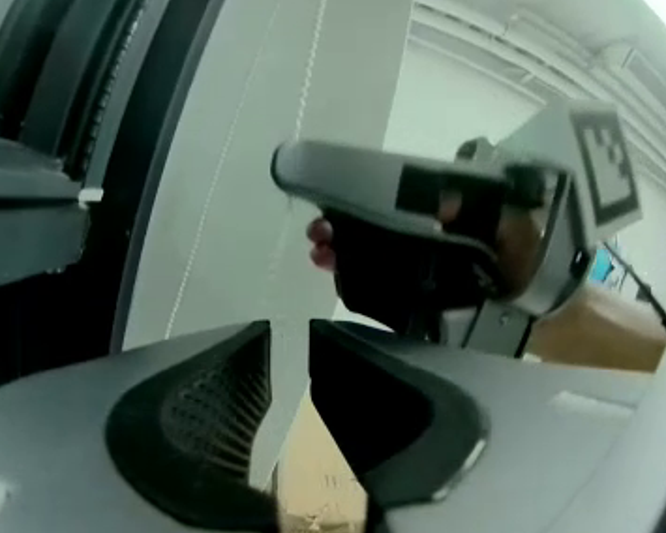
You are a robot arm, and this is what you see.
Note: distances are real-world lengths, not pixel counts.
spatial distance the spot at (507,192) to the spot at (541,53):
221.9 cm
the spot at (122,173) range from camera:
22.2 cm
the spot at (438,128) vs the spot at (214,132) closest:
The spot at (214,132)
the spot at (507,192) or the spot at (175,38) farther away:
The spot at (175,38)
more distant: the spot at (541,53) or the spot at (220,130):
The spot at (541,53)
